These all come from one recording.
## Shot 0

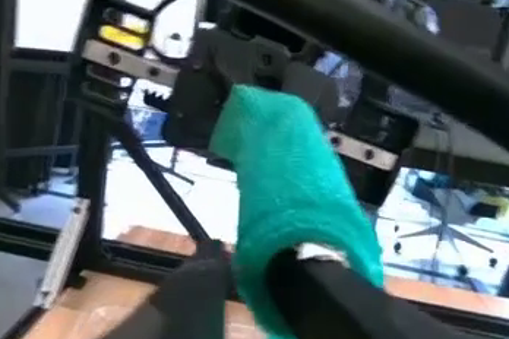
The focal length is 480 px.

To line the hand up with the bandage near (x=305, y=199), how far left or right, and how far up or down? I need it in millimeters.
For a straight-on approach to the bandage near (x=305, y=199), shift the end effector 9 millimeters to the right and 14 millimeters up.

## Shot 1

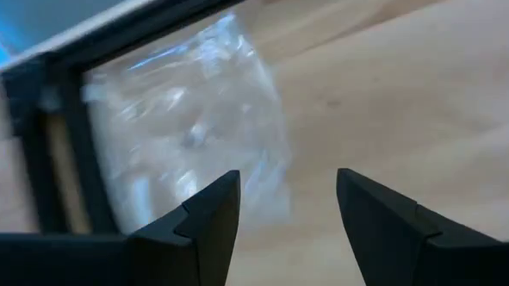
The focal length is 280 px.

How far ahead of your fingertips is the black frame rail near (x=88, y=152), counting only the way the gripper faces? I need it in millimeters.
The along-axis distance from the fingertips to the black frame rail near (x=88, y=152) works out to 135 millimeters.

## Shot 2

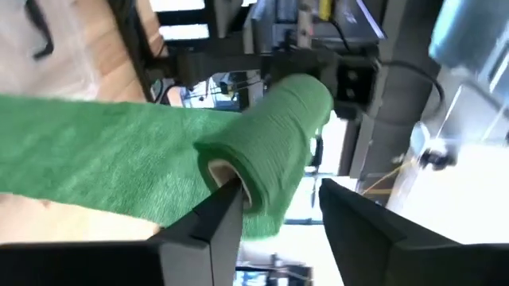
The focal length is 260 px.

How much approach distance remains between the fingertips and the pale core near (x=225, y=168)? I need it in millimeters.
Counting only the direction the gripper points, the pale core near (x=225, y=168) is ahead of the jaw tips by 6 millimeters.

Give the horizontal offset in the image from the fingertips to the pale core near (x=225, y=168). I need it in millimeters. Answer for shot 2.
Measured sideways from the fingers, the position of the pale core near (x=225, y=168) is 25 millimeters to the left.

